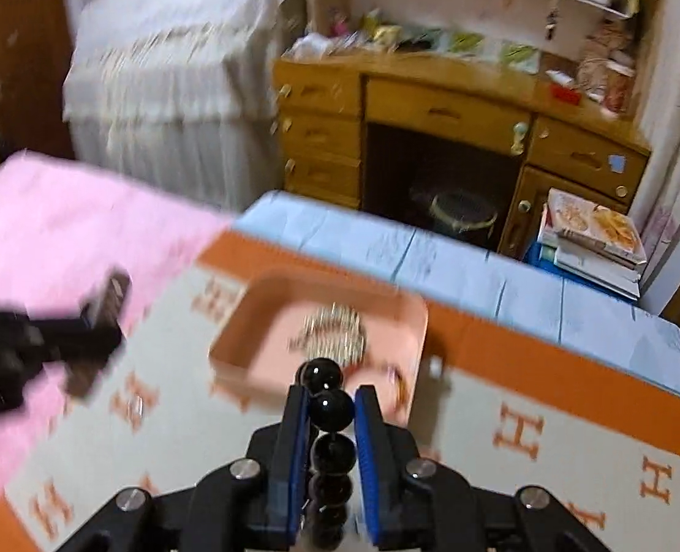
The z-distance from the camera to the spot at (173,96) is 125.9 cm.
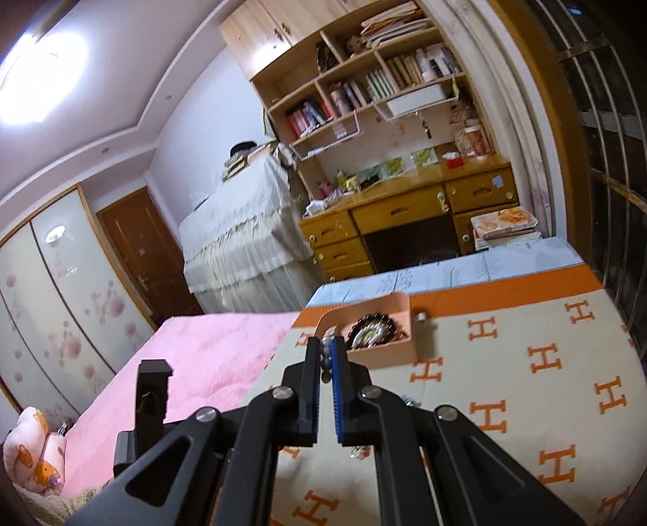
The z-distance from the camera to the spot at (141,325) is 210.7 cm.
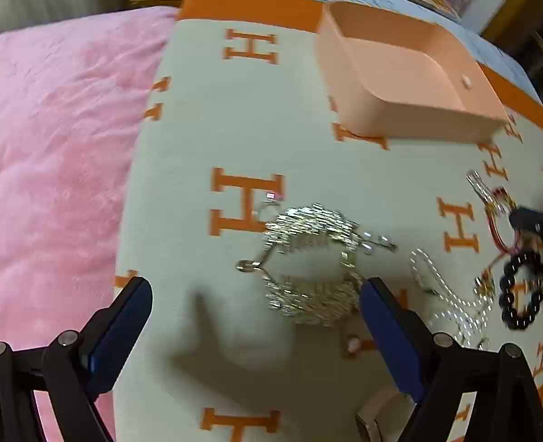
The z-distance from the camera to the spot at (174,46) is 20.1 cm.
